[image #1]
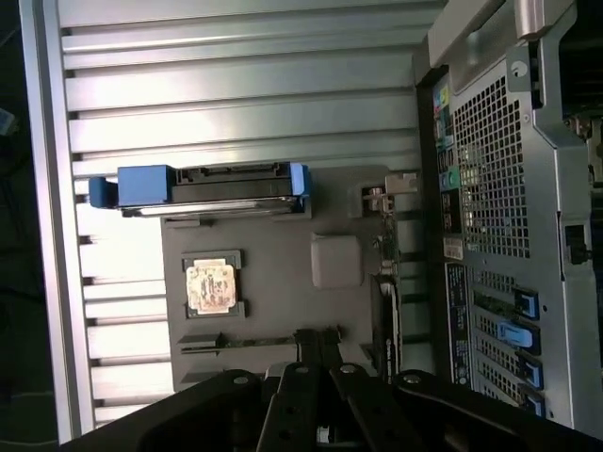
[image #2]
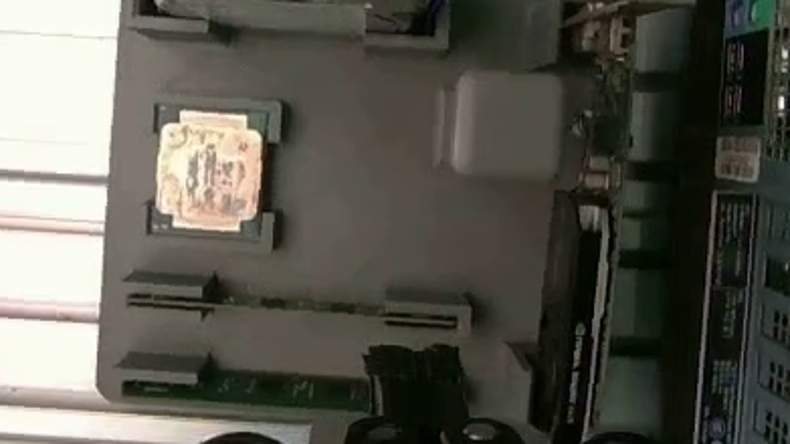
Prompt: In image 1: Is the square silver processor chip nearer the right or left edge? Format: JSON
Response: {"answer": "left"}

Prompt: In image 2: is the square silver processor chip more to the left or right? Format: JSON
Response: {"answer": "left"}

